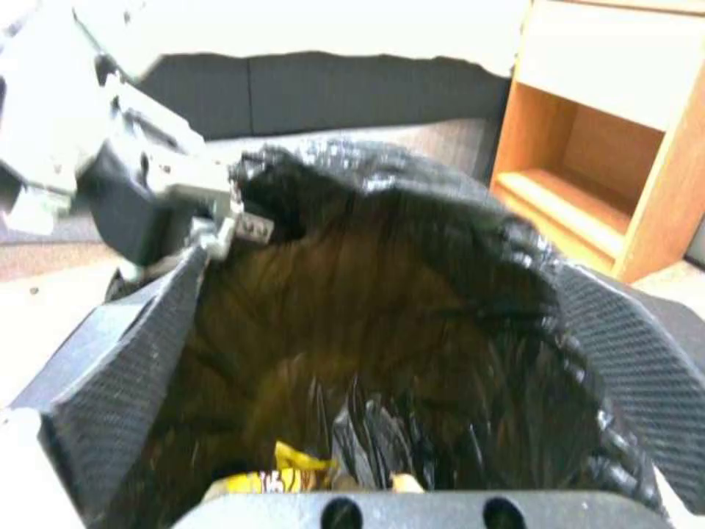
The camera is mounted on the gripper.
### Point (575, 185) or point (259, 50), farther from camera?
point (575, 185)

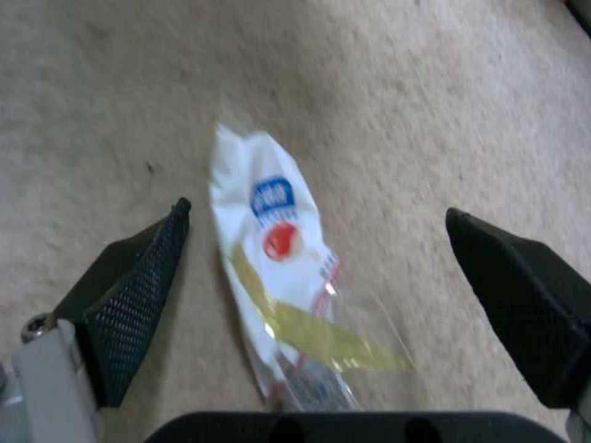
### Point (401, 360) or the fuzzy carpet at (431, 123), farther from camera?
fuzzy carpet at (431, 123)

